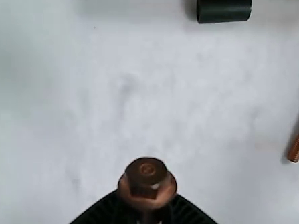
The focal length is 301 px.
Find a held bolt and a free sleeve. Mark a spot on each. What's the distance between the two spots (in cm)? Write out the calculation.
Held bolt: at (146, 193), depth ~ 11.2 cm
Free sleeve: at (225, 7), depth ~ 21.1 cm
Gap across the image ~ 12.6 cm
Depth gap = 21.1 - 11.2 = 9.9 cm
Total distance = sqrt(gap across the image**2 + depth gap**2) = sqrt(12.6**2 + 9.9**2) = 16.0 cm
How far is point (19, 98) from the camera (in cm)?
23.1
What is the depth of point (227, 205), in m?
0.26
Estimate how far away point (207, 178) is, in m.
0.25
